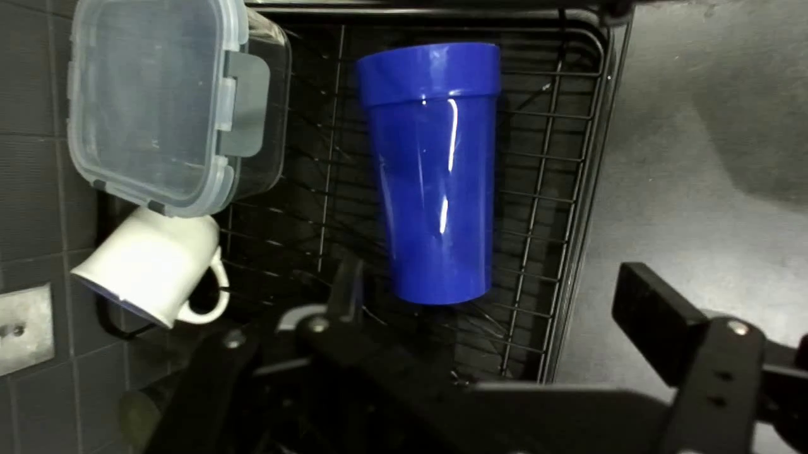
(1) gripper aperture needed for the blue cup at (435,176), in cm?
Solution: My estimate is 7.2 cm.
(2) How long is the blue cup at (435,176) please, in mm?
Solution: 152 mm end to end.
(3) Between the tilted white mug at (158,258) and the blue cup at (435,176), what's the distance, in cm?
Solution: ~25.3 cm
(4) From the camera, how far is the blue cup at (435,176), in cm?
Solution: Approximately 27.4 cm.
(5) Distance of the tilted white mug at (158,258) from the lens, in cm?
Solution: It's 38.3 cm away.
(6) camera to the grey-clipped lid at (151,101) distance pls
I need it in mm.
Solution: Roughly 313 mm from the viewpoint.
